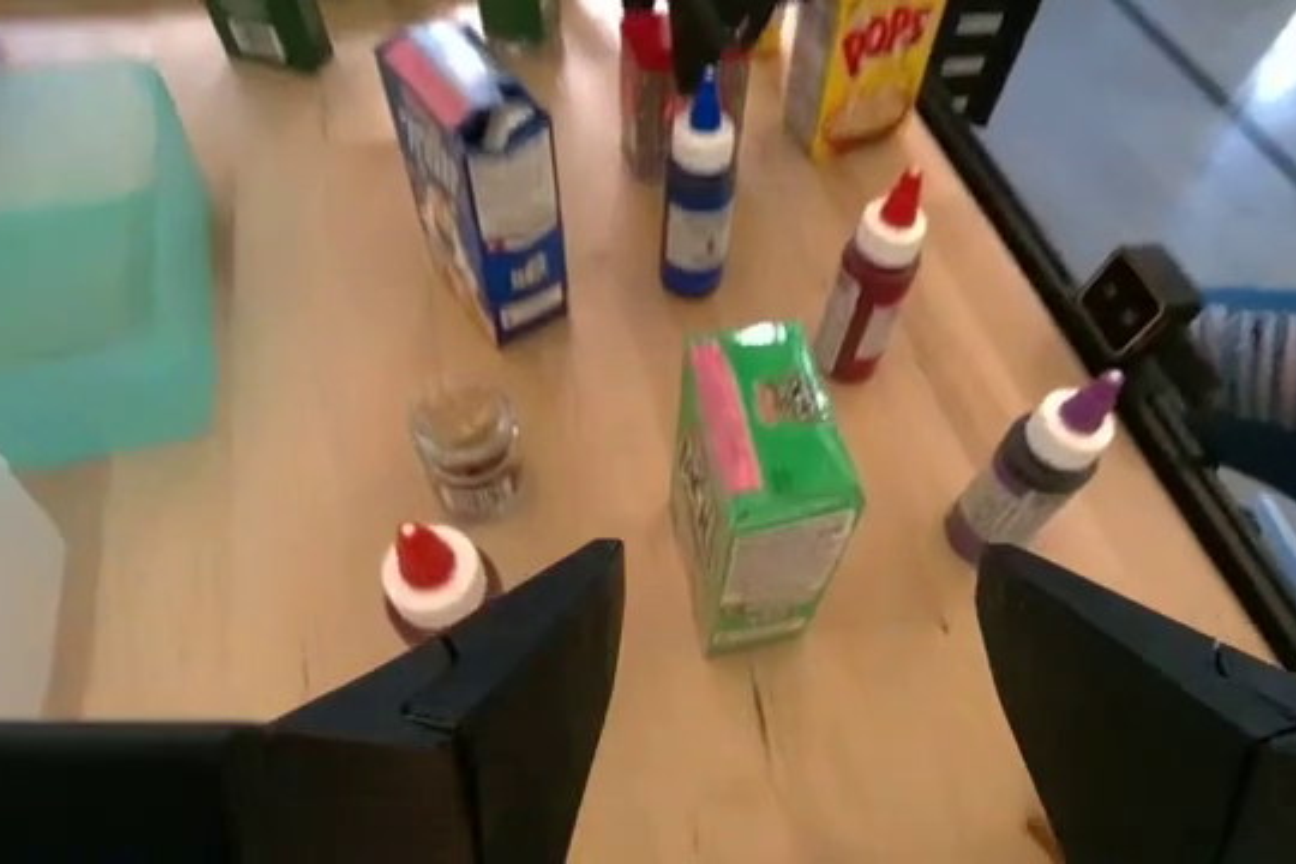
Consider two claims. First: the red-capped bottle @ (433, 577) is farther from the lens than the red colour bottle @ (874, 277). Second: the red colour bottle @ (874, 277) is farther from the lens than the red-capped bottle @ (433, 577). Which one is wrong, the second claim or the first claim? The first claim.
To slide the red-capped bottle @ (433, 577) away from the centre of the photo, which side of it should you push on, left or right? Right.
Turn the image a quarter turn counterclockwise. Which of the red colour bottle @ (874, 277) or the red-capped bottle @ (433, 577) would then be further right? The red-capped bottle.
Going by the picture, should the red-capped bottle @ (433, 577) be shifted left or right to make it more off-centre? Left.
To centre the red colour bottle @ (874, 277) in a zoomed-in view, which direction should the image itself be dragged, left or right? Left.
